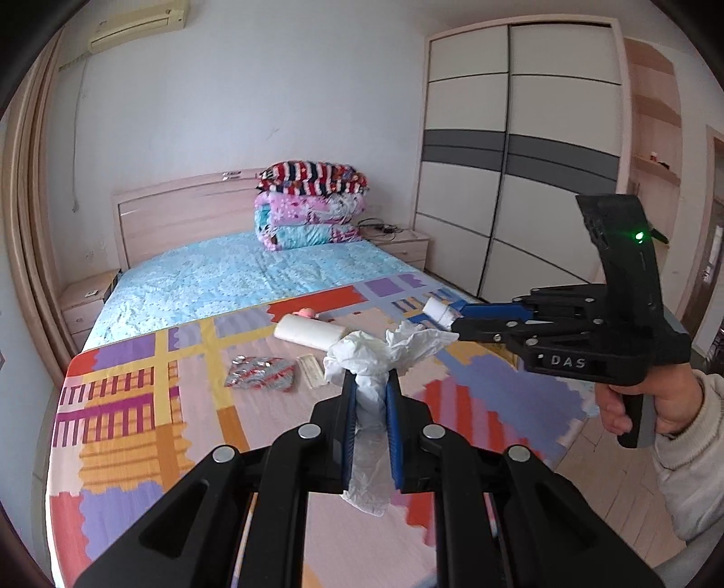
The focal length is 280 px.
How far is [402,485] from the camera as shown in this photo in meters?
0.07

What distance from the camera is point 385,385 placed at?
0.11 m

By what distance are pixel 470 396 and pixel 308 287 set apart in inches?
35.66

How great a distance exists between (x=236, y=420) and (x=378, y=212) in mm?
2176

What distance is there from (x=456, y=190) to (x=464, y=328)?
2099 mm

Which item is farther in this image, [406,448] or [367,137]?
[367,137]

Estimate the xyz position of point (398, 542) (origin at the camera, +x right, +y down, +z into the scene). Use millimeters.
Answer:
(25, 207, 180)

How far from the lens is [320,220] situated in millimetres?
1559

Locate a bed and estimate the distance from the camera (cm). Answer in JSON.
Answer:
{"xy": [217, 276], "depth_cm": 116.3}

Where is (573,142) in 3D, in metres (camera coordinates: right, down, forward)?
(1.227, -1.006, 1.107)

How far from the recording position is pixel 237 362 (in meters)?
0.35

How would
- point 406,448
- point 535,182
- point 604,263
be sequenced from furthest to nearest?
point 535,182 > point 604,263 > point 406,448

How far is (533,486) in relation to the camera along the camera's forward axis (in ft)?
0.17

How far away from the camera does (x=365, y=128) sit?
5.957ft

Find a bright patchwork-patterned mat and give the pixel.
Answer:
(136, 407)

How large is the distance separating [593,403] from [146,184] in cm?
221.1

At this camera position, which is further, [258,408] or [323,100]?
[323,100]

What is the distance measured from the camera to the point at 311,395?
1.071ft

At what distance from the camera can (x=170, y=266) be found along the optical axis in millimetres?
1274

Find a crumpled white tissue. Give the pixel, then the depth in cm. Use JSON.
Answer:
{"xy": [376, 362], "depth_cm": 11.0}

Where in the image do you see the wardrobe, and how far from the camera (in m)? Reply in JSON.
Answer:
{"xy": [521, 158], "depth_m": 1.450}
